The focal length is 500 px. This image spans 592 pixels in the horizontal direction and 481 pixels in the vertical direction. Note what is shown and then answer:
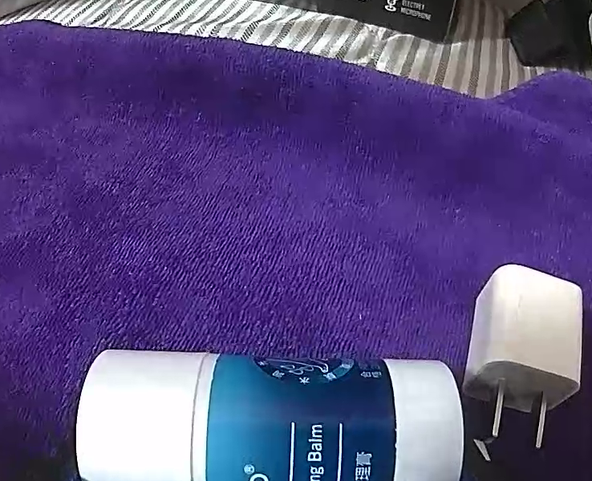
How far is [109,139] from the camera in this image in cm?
17.6

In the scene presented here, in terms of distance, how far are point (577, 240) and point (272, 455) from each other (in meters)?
0.118

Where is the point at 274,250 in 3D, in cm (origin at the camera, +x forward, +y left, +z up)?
(15.0, 0.6, -0.3)

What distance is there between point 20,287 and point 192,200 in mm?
63

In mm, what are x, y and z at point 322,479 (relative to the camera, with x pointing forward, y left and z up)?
(83, -5, -44)

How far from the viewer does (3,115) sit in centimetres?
18.3

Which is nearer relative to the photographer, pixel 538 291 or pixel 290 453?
pixel 290 453

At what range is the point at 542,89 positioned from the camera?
0.158 meters

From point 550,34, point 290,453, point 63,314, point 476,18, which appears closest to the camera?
point 290,453

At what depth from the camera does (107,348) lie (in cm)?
12.9

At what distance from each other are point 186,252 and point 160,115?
2.32 inches

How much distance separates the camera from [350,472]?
0.273 ft

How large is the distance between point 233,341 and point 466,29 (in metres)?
0.223

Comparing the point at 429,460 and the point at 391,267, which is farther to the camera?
the point at 391,267

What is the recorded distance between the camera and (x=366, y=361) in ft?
0.329

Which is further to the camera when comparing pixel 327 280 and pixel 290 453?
pixel 327 280

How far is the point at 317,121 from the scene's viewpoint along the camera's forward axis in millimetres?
161

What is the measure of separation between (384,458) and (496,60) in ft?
0.727

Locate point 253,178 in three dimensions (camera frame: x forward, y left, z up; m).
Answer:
(0.166, 0.014, 0.021)

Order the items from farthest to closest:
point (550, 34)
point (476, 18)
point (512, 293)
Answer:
point (476, 18) → point (550, 34) → point (512, 293)

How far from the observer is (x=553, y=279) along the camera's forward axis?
0.117m

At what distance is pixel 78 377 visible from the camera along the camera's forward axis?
0.123 meters
